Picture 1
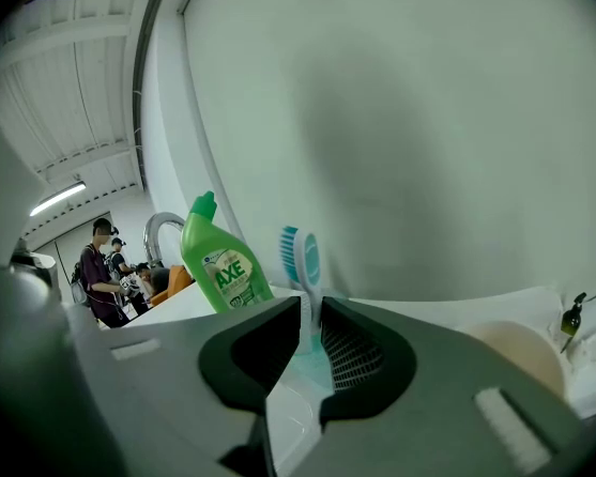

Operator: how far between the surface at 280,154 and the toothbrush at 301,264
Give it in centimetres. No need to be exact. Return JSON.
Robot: {"estimate_cm": 37}
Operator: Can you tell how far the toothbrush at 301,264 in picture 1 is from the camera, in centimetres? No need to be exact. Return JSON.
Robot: {"estimate_cm": 10}
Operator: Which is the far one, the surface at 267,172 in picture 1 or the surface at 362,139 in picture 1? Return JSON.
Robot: {"estimate": "surface at 267,172 in picture 1"}
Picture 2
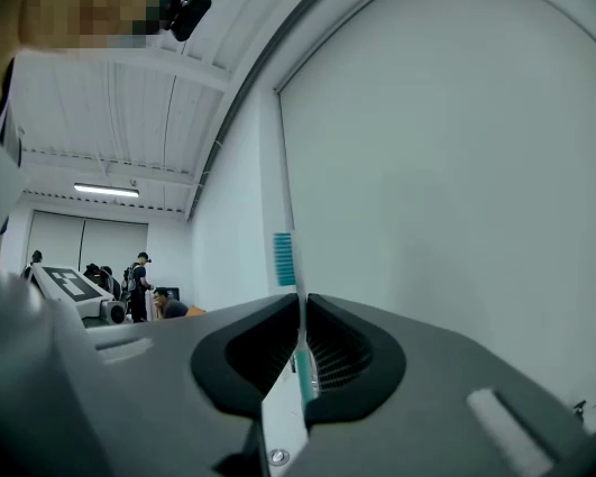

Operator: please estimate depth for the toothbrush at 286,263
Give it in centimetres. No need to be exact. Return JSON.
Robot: {"estimate_cm": 11}
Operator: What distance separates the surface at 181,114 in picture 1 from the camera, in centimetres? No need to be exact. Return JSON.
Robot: {"estimate_cm": 50}
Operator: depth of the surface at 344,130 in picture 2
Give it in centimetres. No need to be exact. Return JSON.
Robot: {"estimate_cm": 61}
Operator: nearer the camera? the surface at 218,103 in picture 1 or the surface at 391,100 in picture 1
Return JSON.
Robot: {"estimate": "surface at 391,100 in picture 1"}
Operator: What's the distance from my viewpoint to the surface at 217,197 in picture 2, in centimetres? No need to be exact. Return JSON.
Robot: {"estimate_cm": 162}
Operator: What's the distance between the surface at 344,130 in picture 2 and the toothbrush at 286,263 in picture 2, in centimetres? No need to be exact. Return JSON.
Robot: {"estimate_cm": 71}
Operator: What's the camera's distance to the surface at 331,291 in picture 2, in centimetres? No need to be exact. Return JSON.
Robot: {"estimate_cm": 67}
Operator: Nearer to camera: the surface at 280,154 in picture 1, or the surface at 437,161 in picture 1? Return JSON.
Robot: {"estimate": "surface at 437,161 in picture 1"}
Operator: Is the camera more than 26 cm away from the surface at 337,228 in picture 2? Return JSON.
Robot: {"estimate": true}
